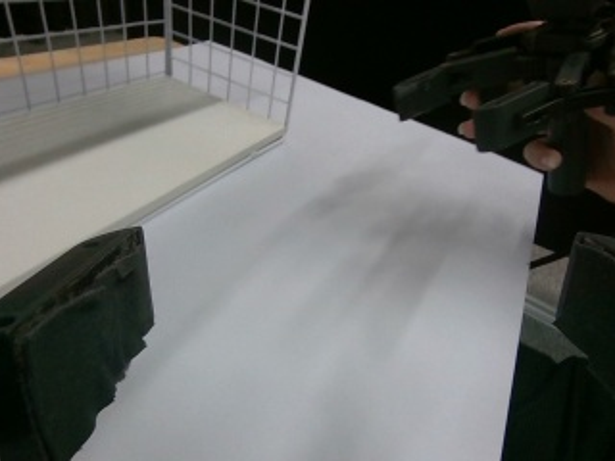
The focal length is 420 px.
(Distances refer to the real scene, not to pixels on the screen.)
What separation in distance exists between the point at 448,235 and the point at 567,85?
168 mm

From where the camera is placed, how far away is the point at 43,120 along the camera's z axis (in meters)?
0.331

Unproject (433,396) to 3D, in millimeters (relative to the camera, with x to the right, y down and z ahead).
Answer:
(67, 88, 219)

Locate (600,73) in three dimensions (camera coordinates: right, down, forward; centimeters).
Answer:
(15.1, -8.1, 21.0)

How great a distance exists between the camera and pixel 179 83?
443 millimetres

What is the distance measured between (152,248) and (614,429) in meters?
0.327

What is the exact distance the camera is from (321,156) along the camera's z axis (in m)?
0.406

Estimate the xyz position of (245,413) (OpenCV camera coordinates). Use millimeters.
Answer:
(-29, 85, 193)

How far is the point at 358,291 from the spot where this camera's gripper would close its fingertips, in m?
0.164

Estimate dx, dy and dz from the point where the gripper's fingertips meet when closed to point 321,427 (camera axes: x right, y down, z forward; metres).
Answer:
(-0.005, 0.086, 0.083)

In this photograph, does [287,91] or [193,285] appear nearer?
[193,285]

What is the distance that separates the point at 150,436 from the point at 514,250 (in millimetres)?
300

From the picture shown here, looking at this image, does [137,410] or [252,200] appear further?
[252,200]

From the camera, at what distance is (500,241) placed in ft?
1.155

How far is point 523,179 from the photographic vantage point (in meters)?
0.461

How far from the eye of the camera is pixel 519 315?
0.281m

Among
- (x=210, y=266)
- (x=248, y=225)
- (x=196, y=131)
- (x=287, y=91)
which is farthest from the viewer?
(x=287, y=91)

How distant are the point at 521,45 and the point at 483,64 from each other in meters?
0.028

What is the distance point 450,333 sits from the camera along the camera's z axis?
0.258 metres

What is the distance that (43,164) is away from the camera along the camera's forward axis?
0.287 metres

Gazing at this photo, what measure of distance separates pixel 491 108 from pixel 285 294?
0.152m

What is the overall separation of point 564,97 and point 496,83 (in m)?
0.078

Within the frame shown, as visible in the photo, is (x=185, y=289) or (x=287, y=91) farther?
(x=287, y=91)

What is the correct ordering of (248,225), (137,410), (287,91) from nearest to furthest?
(137,410)
(248,225)
(287,91)

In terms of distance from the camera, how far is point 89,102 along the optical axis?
369 millimetres

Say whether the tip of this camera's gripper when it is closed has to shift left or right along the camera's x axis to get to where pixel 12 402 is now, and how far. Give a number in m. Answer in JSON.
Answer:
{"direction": "left", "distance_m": 0.047}

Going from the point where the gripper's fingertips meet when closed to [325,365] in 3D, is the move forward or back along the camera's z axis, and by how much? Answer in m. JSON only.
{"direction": "forward", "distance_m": 0.110}
